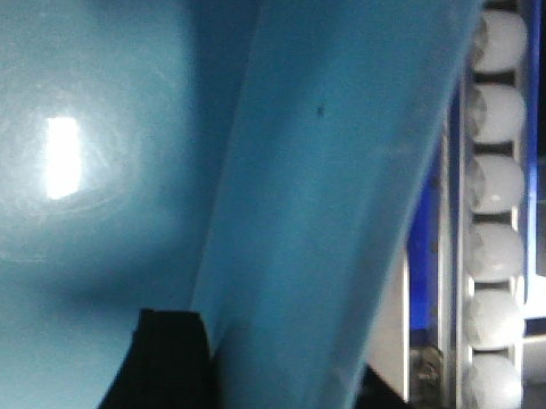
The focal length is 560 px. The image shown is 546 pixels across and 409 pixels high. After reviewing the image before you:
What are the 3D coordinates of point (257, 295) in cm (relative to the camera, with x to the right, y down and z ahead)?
(-0.3, 1.6, 9.6)

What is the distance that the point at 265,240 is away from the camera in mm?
104

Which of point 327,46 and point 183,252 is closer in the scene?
point 327,46

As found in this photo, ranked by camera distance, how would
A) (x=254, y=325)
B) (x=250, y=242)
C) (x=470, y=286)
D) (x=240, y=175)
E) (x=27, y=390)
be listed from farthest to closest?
(x=470, y=286) > (x=27, y=390) > (x=240, y=175) > (x=250, y=242) > (x=254, y=325)

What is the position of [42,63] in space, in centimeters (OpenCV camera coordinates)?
(-6.2, -3.8, 14.8)

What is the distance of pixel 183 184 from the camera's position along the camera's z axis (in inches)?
6.54

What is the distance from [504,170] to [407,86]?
0.217m

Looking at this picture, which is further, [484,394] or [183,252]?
[484,394]

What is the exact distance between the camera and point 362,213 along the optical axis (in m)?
0.065

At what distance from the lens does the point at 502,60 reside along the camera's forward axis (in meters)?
0.247

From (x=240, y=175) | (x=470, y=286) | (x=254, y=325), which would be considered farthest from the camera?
(x=470, y=286)

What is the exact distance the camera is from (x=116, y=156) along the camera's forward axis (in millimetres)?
159

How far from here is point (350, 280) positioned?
2.53 inches

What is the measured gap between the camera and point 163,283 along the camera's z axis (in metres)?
0.172

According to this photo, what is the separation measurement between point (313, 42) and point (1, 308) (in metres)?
0.120

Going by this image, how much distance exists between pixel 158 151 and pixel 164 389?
90 mm

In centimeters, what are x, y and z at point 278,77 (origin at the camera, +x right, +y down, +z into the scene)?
(0.1, -2.8, 12.4)

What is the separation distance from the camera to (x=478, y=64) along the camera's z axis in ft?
0.810

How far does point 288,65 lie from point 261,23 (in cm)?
4.2

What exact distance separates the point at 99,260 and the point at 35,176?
0.031m

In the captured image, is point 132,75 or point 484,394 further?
point 484,394

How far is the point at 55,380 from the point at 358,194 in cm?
14.0

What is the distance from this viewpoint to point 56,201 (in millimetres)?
158
